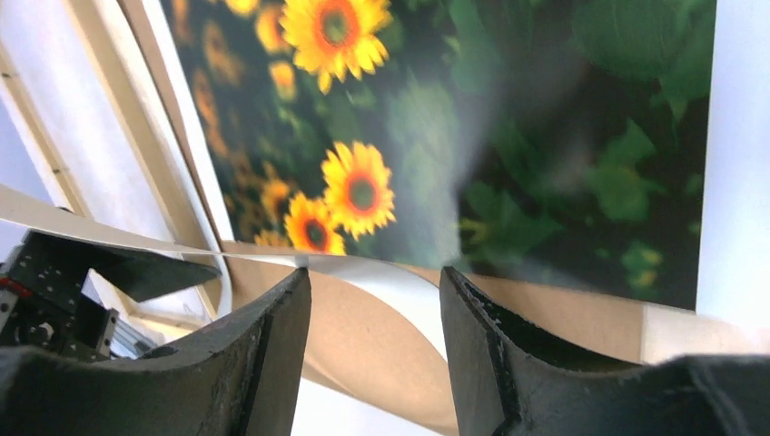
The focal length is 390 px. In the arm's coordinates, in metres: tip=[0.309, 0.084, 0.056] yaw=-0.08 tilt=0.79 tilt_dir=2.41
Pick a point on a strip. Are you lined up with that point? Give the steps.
Strip: at (405, 291)
Spot straight below the gripper: (429, 238)
Offset right in the image ≈ -0.012 m
Offset up in the image ≈ -0.034 m
Image right, in the arm's axes = (cos(yaw), sin(yaw)) = (cos(-0.08), sin(-0.08)) = (0.997, -0.080)
Image up, in the arm's axes = (-sin(yaw), cos(yaw)) = (0.080, 0.997)
Move = offset right × image right + offset up × image up = -0.012 × (0.997, -0.080) + (-0.034) × (0.080, 0.997) = (-0.015, -0.033) m
Goal = tip + move = (0.309, 0.084) + (-0.015, -0.033) = (0.294, 0.051) m
Length of the move = √((-0.015)² + (-0.033)²) = 0.036 m
Lined up (within 0.02 m)? 0.036 ≥ 0.02, so no
